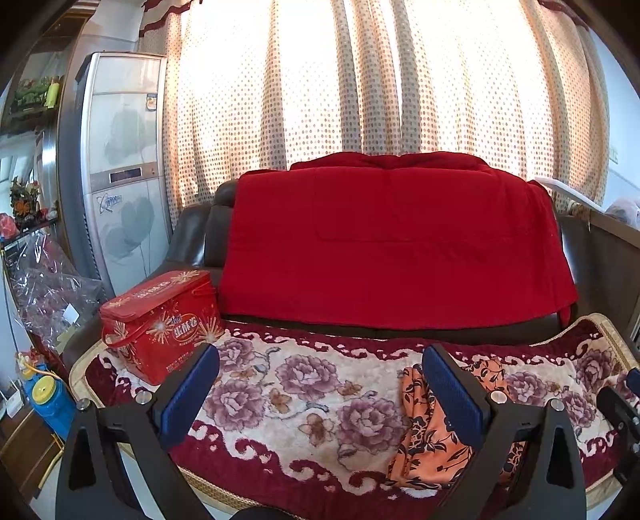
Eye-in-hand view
Prompt: Could you estimate how far the orange cloth at (423, 436) is from the camera? Give it in mm.
Response: 287

Prompt: At what distance from the camera does the white air conditioner at (123, 171) appear? Give it in mm.
Response: 824

Prompt: Compute the depth of the floral mat at (288, 384) in camera coordinates. Give it in mm.
Response: 487

Prompt: Tell me the distance from the viewpoint to the dotted curtain at (360, 80). Give it in mm.
Response: 756

Prompt: In this picture, how far from the camera is the red tin at (159, 320)? Give it in mm.
Response: 483

Prompt: Looking at this photo, what's the depth of the sofa at (192, 236)? Give it in mm.
Response: 1035

